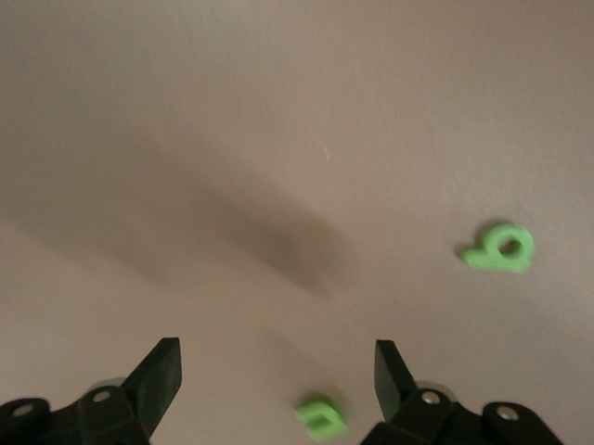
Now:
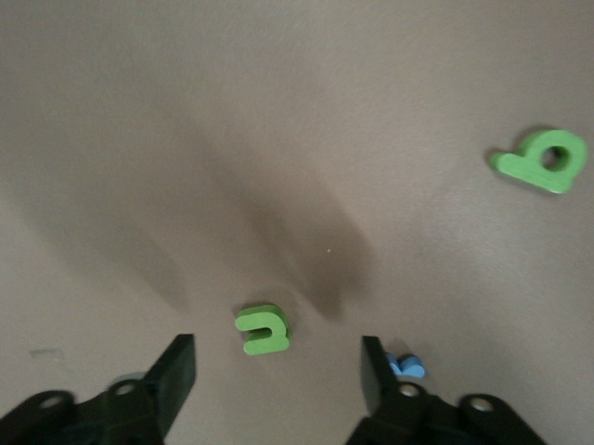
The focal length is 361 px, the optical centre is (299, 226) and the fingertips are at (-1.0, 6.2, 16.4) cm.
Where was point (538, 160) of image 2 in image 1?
[497, 249]
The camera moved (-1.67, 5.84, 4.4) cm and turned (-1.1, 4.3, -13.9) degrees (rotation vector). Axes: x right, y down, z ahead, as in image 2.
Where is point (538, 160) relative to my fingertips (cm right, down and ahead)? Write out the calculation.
In image 1: (497, 249)
Lens distortion: small
Without the rotation = (497, 249) rotated by (1.1, -4.3, 13.9) degrees = (453, 283)
Shift in y = 283 - 160 = 123 px
Pixels from centre = 283 - 226 = 57 px
Depth = (focal length · move down - pixels from centre · move ahead) / shift = (361 · 5.84 - 57 · 4.4) / 123 = (2108.24 - 250.8) / 123 = 1857.44 / 123 = 15.1 cm
Right of the camera = (x - centre x) · depth / focal length = (538 - 299) · 15.1 / 361 = 10.0 cm
Down from the camera = (y - centre y) · depth / focal length = (160 - 226) · 15.1 / 361 = -2.8 cm
Offset = (right, down, depth) - fingertips = (10.0, -2.8, 15.1) - (-1.0, 6.2, 16.4) = (11.0, -9.0, -1.3) cm
Is that point where the fingertips would close? no
